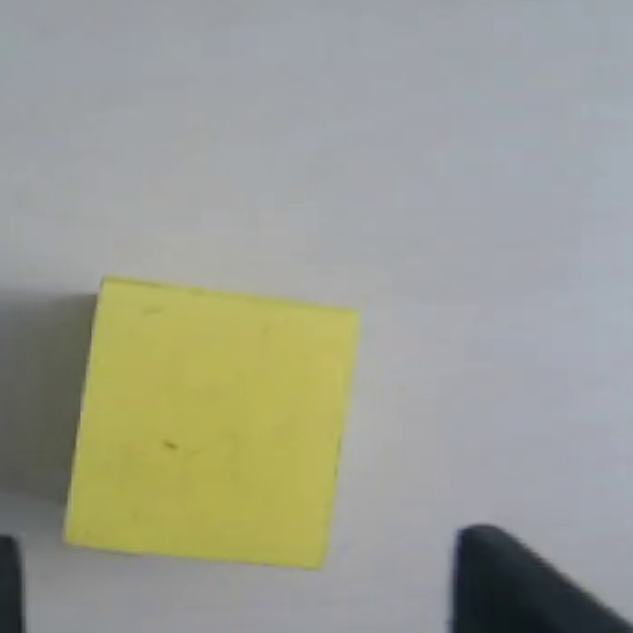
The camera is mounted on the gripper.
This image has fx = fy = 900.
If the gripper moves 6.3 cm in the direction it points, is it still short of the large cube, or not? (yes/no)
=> yes
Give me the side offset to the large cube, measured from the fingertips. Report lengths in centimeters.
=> left 0.3 cm
